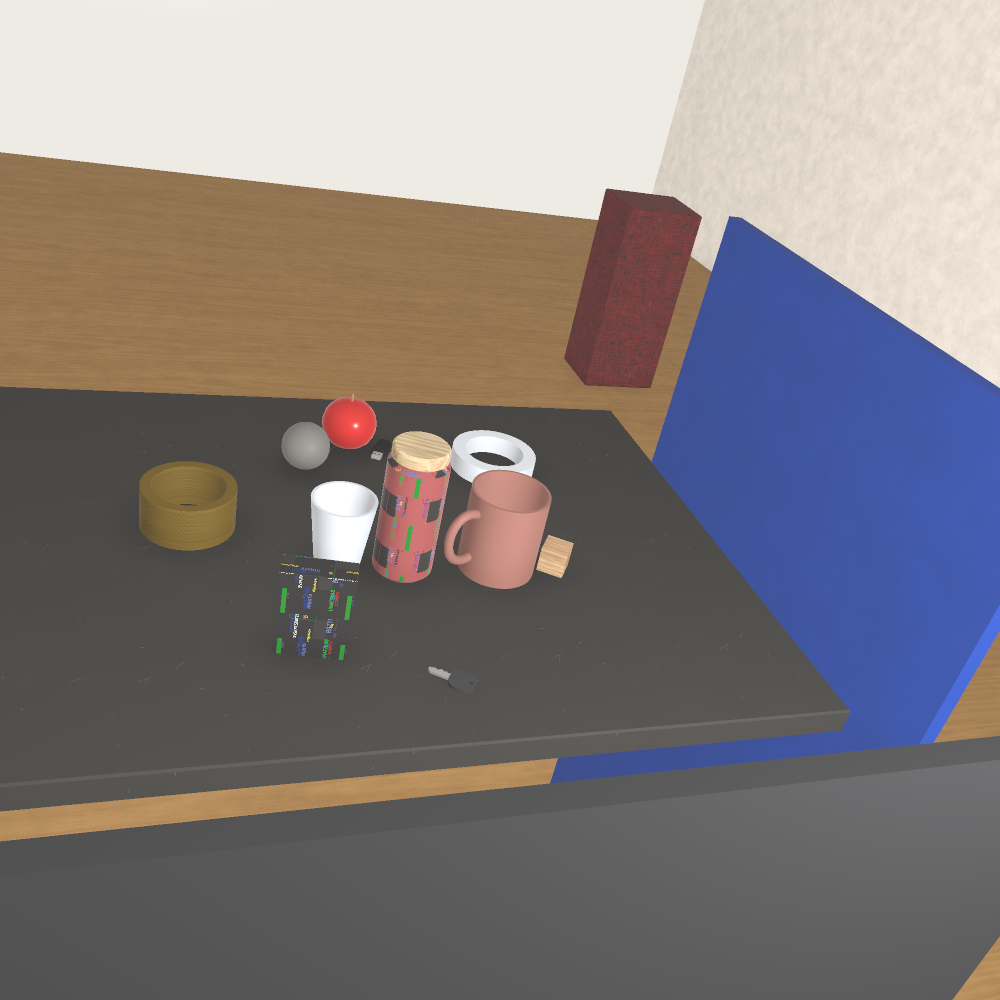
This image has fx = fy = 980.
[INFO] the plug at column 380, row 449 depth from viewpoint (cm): 123.3
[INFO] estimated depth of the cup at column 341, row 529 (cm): 96.8
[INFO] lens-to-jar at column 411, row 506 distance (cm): 96.4
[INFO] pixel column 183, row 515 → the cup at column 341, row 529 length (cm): 15.9
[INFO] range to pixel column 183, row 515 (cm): 97.3
